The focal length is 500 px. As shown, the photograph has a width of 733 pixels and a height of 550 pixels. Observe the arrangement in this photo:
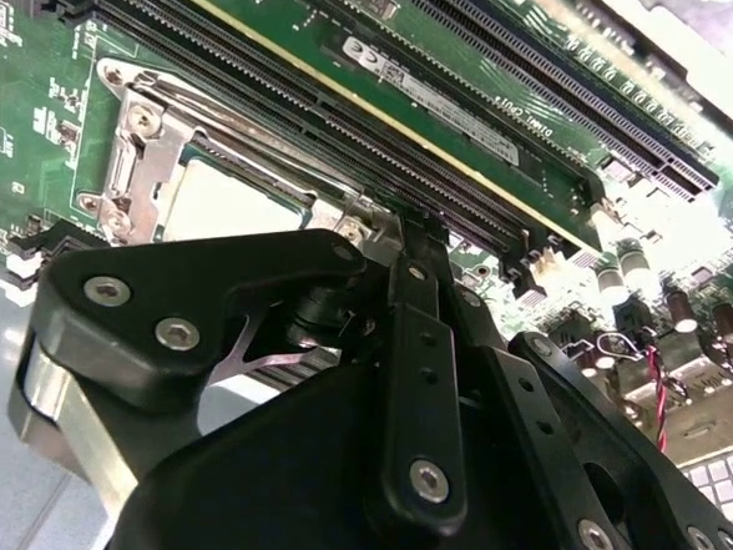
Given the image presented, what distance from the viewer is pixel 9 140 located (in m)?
0.16

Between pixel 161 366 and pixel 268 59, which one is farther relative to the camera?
pixel 268 59

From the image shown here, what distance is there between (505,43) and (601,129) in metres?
0.03

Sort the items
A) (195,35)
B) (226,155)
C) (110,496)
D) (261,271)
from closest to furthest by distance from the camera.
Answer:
1. (110,496)
2. (261,271)
3. (195,35)
4. (226,155)

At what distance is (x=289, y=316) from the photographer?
10.7 cm

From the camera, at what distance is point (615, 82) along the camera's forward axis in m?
0.12

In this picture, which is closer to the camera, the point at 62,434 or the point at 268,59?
the point at 62,434

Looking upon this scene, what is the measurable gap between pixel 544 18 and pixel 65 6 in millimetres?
110

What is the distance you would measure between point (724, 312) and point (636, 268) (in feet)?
0.13

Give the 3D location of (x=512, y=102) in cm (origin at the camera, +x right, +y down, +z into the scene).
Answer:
(3.7, -4.4, 12.4)

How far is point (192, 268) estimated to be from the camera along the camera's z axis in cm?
8.6

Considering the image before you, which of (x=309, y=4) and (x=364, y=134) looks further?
(x=364, y=134)

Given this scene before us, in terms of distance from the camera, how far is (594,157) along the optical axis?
5.09 inches

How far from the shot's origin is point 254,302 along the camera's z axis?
9.3 cm

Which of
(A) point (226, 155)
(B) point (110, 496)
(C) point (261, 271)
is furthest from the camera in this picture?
(A) point (226, 155)

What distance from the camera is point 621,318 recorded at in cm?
16.3

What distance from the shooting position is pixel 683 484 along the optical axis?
8.7cm

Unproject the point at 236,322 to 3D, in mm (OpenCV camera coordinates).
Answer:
(-24, 9, 91)

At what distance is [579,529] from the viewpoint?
6.4 centimetres

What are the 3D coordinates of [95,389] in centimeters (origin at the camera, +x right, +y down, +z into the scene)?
(-3.8, 1.6, 6.9)

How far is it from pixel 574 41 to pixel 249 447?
10.9 centimetres

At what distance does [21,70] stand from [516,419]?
0.16m
